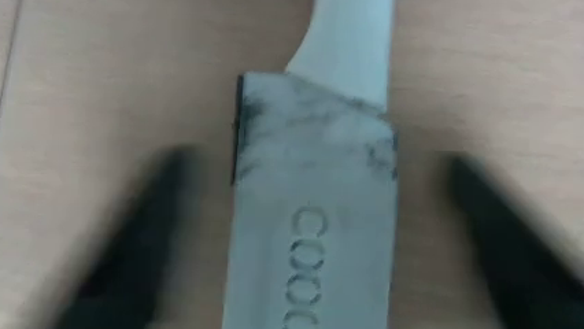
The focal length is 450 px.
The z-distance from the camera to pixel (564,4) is 16.4 cm.
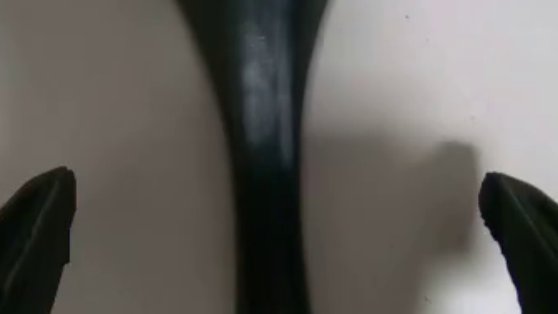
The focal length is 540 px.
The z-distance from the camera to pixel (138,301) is 14.7 cm.
